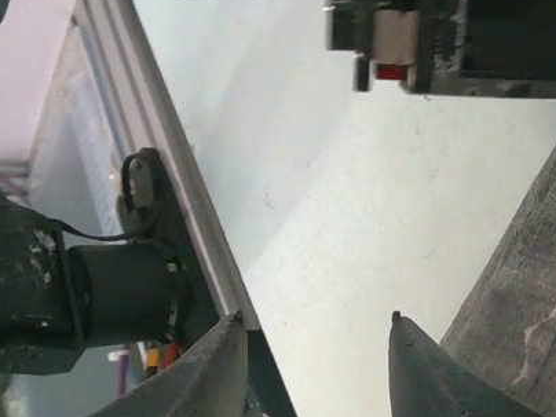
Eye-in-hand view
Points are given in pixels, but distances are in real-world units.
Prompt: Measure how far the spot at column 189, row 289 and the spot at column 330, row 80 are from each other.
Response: 16.2 cm.

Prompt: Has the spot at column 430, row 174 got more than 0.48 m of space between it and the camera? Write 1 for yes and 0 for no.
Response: 0

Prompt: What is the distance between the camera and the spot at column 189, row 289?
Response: 36.9 cm.

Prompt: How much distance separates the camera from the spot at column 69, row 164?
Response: 58.6 cm.

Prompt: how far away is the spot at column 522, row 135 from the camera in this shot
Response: 19.8 cm.

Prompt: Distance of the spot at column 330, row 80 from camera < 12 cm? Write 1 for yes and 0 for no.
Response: 0

